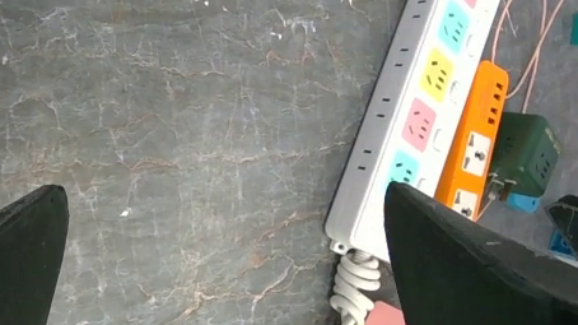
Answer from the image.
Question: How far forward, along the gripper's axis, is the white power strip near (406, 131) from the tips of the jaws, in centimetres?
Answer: 17.3

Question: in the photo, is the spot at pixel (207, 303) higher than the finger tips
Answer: no

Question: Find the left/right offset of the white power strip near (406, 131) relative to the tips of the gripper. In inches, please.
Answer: right by 5.3

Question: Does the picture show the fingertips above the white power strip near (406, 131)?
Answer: no

